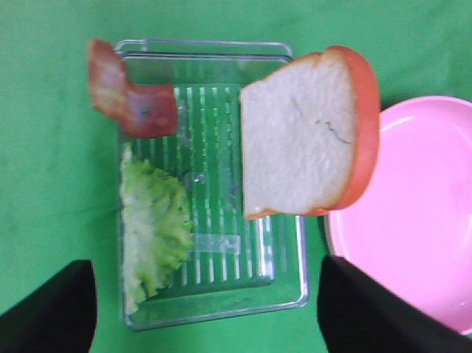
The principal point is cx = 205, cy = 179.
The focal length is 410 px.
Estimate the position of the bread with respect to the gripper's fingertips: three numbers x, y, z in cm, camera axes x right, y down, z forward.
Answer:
[6.6, -7.2, 13.6]
